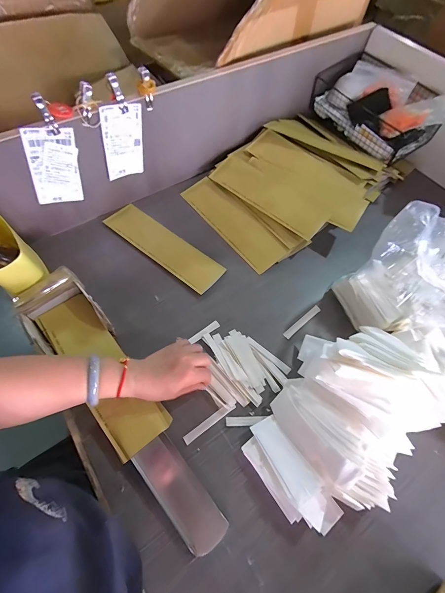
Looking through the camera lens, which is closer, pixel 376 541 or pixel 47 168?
pixel 376 541

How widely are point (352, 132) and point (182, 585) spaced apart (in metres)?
0.883

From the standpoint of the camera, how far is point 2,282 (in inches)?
16.64

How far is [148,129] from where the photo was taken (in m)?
0.521

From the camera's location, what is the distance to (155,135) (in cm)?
53.8

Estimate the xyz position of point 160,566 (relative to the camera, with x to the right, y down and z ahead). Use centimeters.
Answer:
(-7.9, 34.2, 35.2)

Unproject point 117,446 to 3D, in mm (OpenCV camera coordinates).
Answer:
(-149, 213, 394)

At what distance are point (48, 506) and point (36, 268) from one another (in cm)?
35.4

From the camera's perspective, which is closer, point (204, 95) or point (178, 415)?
point (178, 415)

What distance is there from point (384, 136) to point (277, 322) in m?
0.468

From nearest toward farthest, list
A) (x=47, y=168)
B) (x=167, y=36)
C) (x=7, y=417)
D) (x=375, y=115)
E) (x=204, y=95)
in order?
(x=7, y=417) < (x=47, y=168) < (x=204, y=95) < (x=375, y=115) < (x=167, y=36)

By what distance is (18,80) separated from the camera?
2.125 feet

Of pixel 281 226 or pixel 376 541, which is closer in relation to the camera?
pixel 376 541

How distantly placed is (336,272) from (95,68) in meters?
0.856

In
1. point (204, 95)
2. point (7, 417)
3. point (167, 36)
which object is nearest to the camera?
point (7, 417)

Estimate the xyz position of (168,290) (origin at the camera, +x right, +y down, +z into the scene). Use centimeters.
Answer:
(-10.4, -1.2, 53.3)

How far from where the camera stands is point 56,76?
0.711 metres

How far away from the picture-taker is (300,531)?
0.374 m

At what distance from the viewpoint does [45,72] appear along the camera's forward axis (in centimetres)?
67.8

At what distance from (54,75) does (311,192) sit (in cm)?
71.1

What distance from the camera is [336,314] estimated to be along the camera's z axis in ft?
1.744

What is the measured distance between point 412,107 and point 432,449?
2.184ft

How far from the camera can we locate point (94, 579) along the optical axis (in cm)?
23.8
